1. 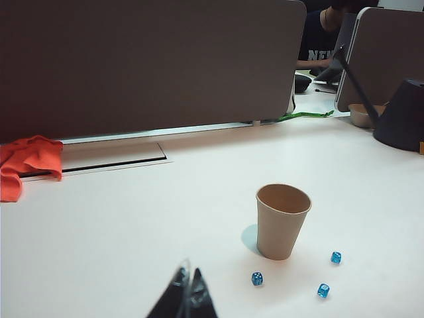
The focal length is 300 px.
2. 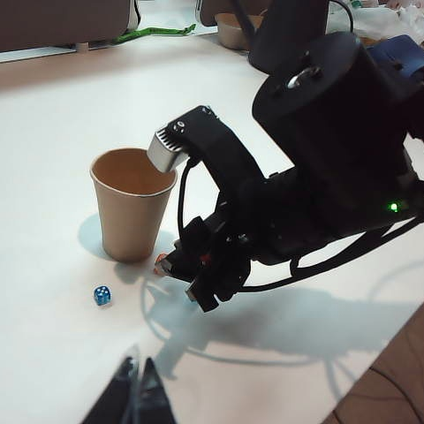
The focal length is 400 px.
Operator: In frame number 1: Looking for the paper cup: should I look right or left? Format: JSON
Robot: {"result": "right"}
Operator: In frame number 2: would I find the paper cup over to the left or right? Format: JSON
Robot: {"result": "left"}
